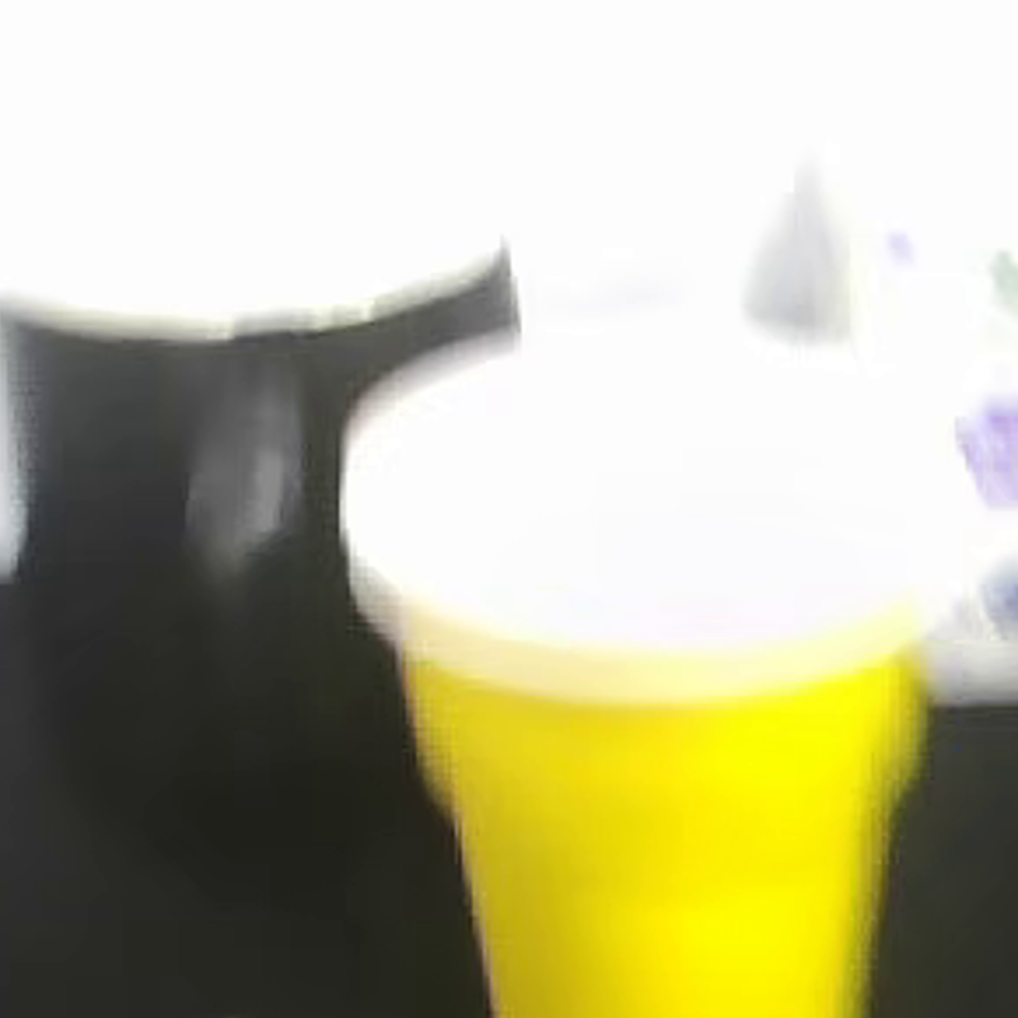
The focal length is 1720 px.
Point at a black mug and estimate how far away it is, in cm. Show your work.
Location: (187, 578)
Endpoints: (256, 319), (301, 832)
Size in pixels = sqrt((301 - 256)^2 + (832 - 319)^2) = 515 px
Actual size ≈ 8.0 cm
Distance = focal length * actual size / size in pixels = 1720 * 8.0 / 515 = 26.7 cm
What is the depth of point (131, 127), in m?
0.326
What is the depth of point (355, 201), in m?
0.315
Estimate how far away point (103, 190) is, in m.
0.324
